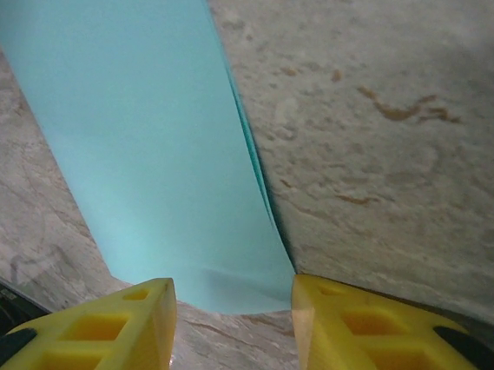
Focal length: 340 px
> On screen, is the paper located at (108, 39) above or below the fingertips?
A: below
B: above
B
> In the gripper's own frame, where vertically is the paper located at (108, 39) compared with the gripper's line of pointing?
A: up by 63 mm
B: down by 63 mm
A
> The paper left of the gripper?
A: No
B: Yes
B
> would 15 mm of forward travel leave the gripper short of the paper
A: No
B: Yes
B
